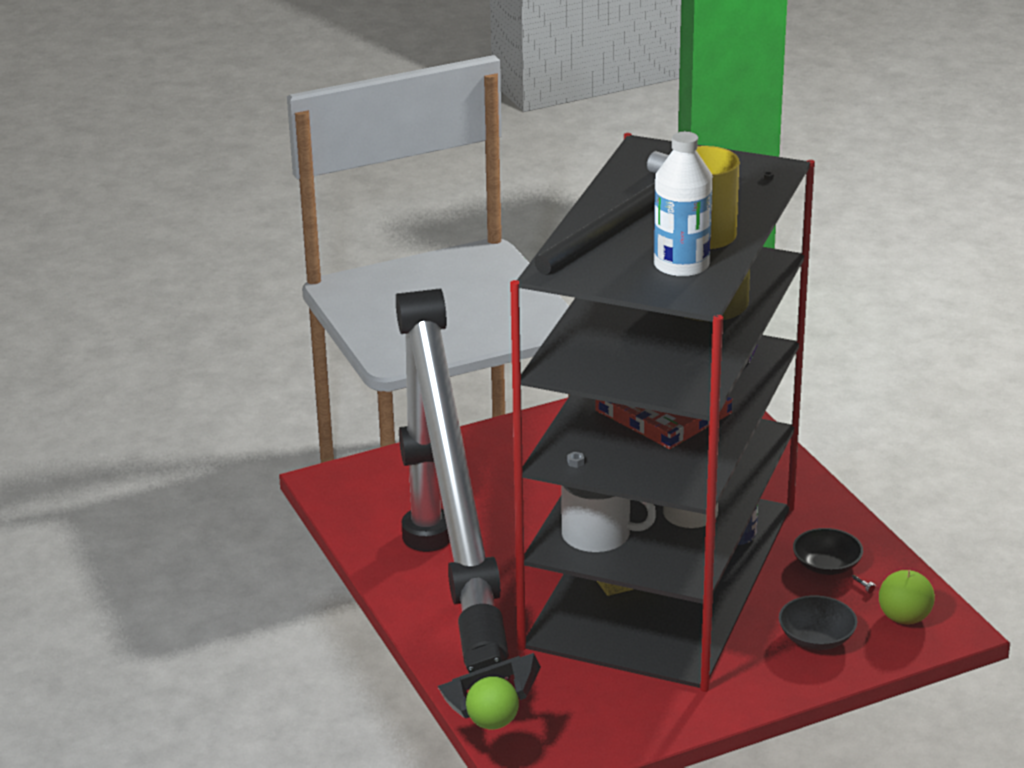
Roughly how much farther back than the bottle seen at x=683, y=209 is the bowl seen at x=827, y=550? 50 centimetres
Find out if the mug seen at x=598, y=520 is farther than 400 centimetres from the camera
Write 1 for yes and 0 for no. 0
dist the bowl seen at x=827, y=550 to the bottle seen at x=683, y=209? 71 centimetres
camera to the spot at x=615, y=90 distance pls 615 centimetres
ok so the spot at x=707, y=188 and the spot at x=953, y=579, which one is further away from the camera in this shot The spot at x=953, y=579
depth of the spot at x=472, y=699 272 centimetres
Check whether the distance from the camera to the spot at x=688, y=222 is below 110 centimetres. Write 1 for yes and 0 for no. 0
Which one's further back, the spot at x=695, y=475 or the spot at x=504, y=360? The spot at x=504, y=360
